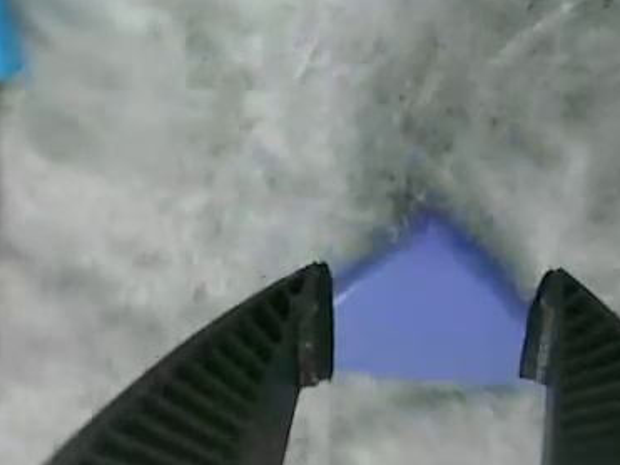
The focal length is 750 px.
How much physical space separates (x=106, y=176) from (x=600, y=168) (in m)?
0.089

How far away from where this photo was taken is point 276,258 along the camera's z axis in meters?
0.144

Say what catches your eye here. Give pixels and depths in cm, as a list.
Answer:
- small violet-blue triangle (425, 313): 13.7 cm

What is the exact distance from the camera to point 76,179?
14.1 cm

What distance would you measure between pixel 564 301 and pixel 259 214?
0.187 ft

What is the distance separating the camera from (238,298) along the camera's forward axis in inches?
5.88

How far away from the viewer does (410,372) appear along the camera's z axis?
0.467 feet

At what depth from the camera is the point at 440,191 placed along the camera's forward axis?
13.4 centimetres

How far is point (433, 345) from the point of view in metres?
0.139

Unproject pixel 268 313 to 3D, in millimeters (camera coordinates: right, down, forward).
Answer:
(-6, 12, 114)

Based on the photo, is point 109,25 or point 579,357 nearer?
point 579,357

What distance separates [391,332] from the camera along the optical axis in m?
0.139

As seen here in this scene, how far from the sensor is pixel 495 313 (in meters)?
0.135

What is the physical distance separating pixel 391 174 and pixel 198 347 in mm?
48

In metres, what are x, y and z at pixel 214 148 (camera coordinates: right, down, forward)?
(-0.017, -0.015, 0.136)

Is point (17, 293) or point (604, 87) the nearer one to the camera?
point (604, 87)

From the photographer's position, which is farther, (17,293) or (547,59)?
(17,293)

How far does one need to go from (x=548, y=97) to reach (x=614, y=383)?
51 millimetres
